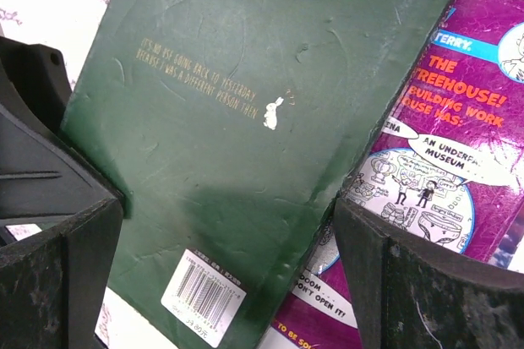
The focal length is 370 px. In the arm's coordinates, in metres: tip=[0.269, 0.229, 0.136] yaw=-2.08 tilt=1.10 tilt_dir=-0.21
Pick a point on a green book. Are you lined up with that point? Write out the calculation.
Green book: at (257, 47)
Going straight down, the gripper lands at: (240, 205)
Error right in the picture ≈ 0.014 m
Error up in the picture ≈ 0.066 m
Picture right, in the arm's axes = (cos(yaw), sin(yaw)) = (cos(-2.08), sin(-2.08)) = (-0.487, -0.873)
Picture up, in the arm's axes = (-sin(yaw), cos(yaw)) = (0.873, -0.487)
Move = error right × picture right + error up × picture up = 0.014 × (-0.487, -0.873) + 0.066 × (0.873, -0.487) = (0.051, -0.044) m
Target = tip + move = (0.269, 0.229) + (0.051, -0.044) = (0.320, 0.185) m
Length of the move = √(0.051² + (-0.044)²) = 0.067 m
Lined up (within 0.02 m)? 0.067 ≥ 0.02, so no
